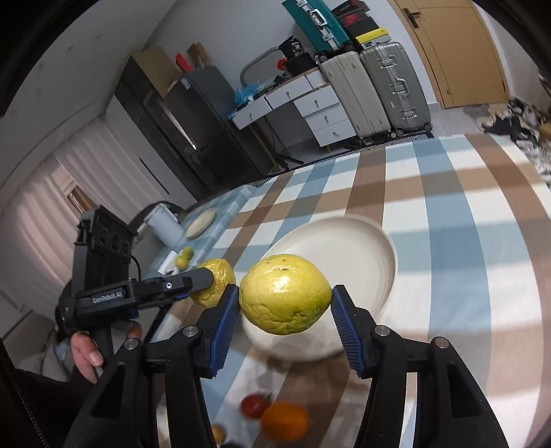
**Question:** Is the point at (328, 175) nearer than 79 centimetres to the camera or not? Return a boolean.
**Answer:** true

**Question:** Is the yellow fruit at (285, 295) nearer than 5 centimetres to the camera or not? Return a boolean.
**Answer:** false

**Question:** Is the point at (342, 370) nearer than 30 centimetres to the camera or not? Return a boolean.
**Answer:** true

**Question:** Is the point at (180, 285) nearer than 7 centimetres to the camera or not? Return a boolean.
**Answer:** false

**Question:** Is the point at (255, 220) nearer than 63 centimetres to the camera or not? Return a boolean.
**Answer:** true

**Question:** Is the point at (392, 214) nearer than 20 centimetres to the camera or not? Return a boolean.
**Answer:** false

